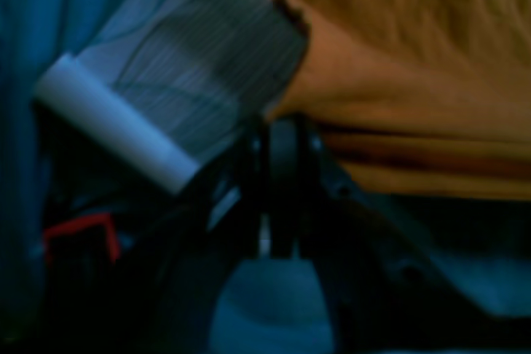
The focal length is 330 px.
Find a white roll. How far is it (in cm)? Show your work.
Location: (116, 122)
Edge pixels: (100, 145), (133, 107)
Size in pixels = √((133 − 100)² + (145 − 107)²) = 50 px
Physical size ≈ 2.0 cm
Distance from the camera = focal length × physical size ÷ size in pixels = 330 × 2.0 ÷ 50 = 13.2 cm
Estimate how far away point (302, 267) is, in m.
0.179
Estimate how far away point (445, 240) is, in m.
0.212
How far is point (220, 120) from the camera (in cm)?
16.6
